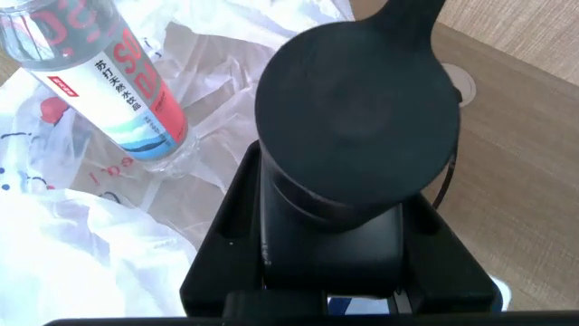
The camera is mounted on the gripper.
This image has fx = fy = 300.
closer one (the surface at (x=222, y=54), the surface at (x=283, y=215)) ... surface at (x=283, y=215)
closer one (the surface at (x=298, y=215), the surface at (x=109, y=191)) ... surface at (x=298, y=215)
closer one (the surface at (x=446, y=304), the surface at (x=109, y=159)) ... surface at (x=446, y=304)
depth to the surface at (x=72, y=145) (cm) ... 25.7
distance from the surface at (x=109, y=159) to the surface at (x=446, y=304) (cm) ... 30.1
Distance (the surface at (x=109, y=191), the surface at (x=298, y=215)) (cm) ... 26.5
